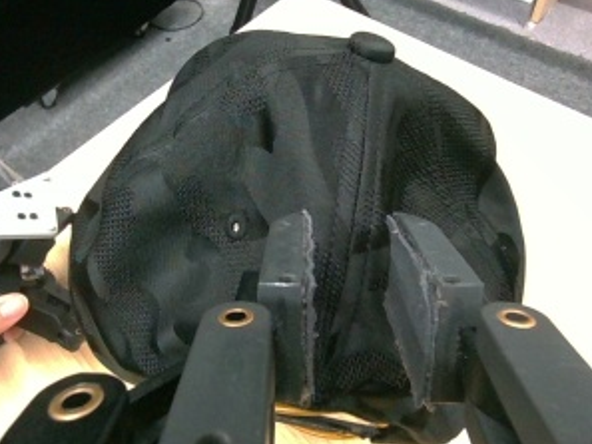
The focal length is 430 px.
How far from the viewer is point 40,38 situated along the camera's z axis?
1.347 m

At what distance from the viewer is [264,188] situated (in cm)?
13.0

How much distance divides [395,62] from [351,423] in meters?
0.134

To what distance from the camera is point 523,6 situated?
4.502 ft

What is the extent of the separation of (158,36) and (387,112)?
5.848ft

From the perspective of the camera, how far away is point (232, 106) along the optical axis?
0.132 meters

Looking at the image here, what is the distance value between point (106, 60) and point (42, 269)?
1547 millimetres

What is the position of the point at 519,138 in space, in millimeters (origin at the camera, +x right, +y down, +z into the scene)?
(222, -83, 420)

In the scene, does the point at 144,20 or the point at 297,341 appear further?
the point at 144,20

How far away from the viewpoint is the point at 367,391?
13.0 cm

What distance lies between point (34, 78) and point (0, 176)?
13.06 inches

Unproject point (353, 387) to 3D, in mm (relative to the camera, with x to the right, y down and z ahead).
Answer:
(17, 50, 129)

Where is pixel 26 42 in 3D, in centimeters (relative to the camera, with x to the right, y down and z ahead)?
(-80.7, -54.0, 132.0)

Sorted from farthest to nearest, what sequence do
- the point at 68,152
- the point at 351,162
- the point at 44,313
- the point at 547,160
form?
the point at 68,152
the point at 547,160
the point at 44,313
the point at 351,162

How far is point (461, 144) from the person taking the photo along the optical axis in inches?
6.10

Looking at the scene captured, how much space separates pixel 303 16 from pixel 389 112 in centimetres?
51.1

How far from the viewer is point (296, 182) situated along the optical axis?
124mm

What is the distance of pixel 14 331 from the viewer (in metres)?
0.370

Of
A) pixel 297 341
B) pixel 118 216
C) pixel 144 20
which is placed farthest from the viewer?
pixel 144 20

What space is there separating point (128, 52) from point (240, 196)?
1.760 metres

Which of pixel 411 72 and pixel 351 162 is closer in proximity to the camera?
pixel 351 162

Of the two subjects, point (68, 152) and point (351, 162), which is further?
point (68, 152)

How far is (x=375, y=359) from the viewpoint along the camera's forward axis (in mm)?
124
